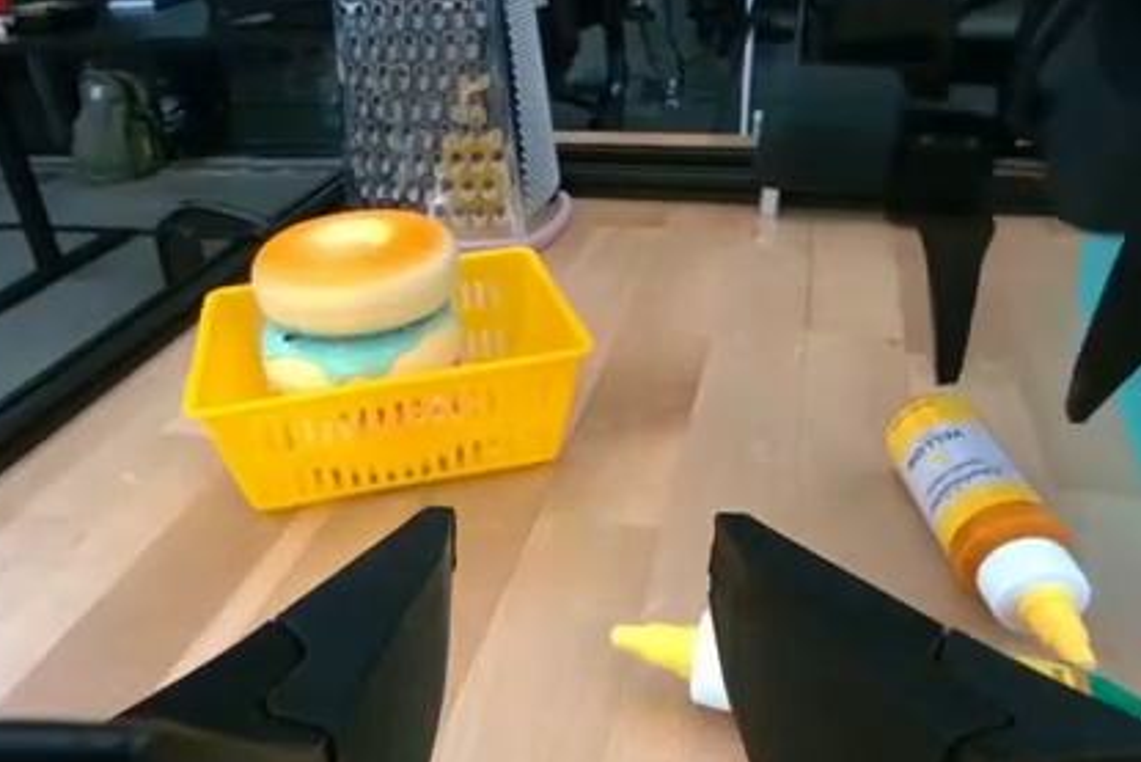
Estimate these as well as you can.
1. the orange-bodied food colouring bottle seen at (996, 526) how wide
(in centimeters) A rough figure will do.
Around 3 cm, I'd say.
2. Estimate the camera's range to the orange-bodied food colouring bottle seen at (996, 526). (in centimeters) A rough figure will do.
The orange-bodied food colouring bottle seen at (996, 526) sits about 27 cm away.
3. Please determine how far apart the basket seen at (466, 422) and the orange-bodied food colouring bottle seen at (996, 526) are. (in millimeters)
Estimated: 183 mm.
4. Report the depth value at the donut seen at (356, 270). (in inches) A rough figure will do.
Approximately 13 in.
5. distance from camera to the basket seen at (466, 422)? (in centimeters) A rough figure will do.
I'd estimate 34 cm.
